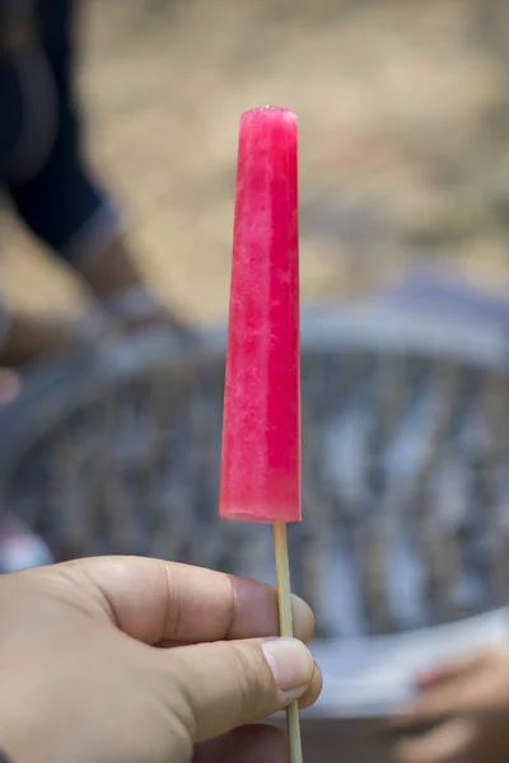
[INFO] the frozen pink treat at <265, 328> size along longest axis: 11.5cm
